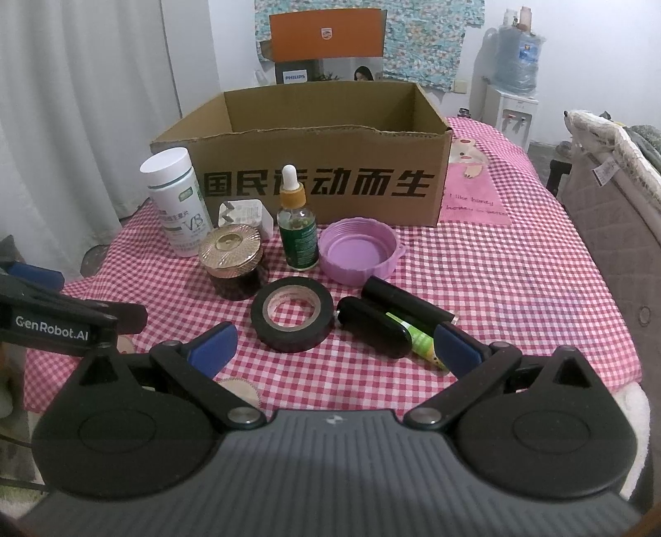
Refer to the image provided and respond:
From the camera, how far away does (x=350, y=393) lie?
0.193 meters

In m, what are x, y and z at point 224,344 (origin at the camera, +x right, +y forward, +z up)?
(-0.042, 0.110, -0.036)

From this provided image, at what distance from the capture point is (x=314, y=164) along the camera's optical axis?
0.922 ft

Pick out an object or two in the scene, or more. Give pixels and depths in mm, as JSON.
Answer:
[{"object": "black tubes", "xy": [372, 331], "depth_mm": 215}, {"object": "box", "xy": [314, 181], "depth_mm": 295}, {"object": "tape", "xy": [292, 313], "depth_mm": 250}]

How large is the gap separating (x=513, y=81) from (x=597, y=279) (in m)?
1.620

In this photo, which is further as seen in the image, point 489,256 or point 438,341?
point 489,256

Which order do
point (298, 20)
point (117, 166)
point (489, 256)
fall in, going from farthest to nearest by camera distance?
point (117, 166), point (298, 20), point (489, 256)

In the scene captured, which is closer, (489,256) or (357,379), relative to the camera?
(357,379)

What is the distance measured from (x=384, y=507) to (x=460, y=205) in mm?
358

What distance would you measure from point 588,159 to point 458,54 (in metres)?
1.346

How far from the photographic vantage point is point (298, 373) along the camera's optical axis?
0.208 meters

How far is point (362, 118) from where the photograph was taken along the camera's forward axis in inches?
17.64

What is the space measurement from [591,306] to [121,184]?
1.519 metres

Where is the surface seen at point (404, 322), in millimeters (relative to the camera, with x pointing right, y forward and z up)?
(52, 223, -52)

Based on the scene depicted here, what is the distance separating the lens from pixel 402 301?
228 millimetres

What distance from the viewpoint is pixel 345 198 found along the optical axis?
0.306m

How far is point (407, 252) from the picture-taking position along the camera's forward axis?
0.293 metres

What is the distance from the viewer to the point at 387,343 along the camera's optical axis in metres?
0.208
